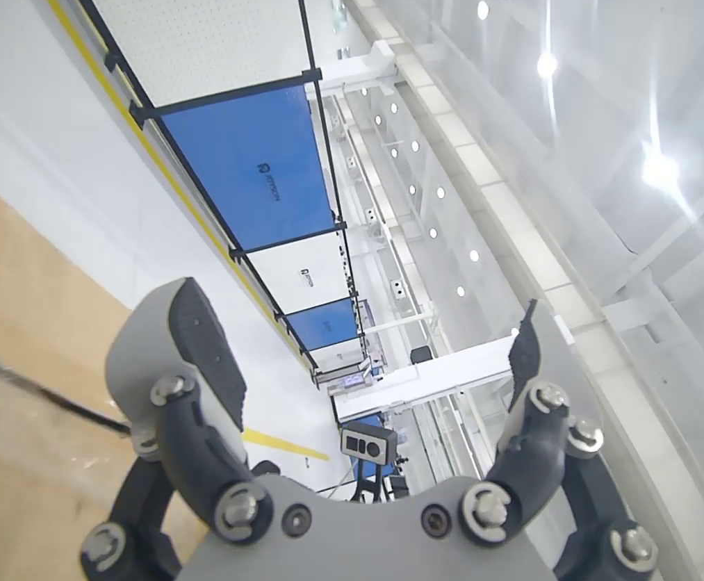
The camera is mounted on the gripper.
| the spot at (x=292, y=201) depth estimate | 9.3 ft. |
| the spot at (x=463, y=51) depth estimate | 18.8 ft. |
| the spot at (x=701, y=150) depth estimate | 9.7 ft. |
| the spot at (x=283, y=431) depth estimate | 11.2 ft. |
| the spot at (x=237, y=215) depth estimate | 9.4 ft. |
